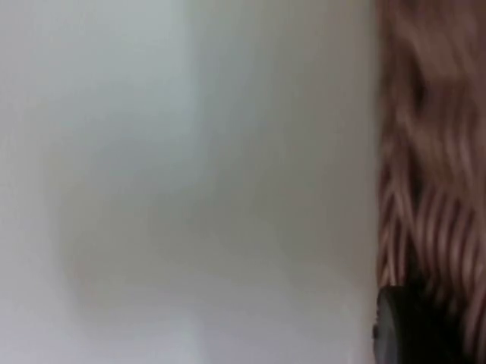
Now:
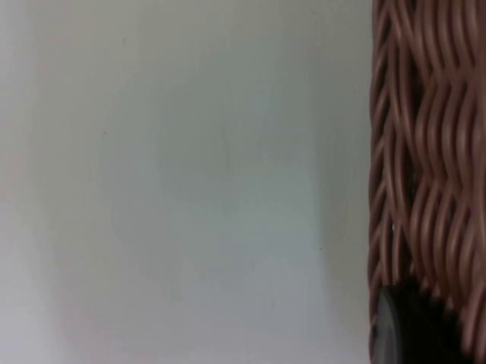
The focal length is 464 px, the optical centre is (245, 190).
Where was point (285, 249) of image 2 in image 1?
out of view
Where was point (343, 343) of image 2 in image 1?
out of view
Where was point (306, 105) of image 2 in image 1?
out of view
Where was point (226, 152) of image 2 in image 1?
out of view
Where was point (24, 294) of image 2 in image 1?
out of view
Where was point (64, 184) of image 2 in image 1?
out of view
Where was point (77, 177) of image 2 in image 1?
out of view
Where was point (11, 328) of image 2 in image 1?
out of view
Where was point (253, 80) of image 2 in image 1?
out of view
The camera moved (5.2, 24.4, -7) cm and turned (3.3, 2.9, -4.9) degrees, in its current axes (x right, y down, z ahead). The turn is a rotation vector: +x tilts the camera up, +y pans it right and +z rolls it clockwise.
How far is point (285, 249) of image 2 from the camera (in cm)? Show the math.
Same point in image 1: out of view, so can't triangulate
Estimated depth: about 25.6 cm
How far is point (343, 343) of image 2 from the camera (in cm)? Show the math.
Same point in image 1: out of view, so can't triangulate
Estimated depth: about 27.9 cm
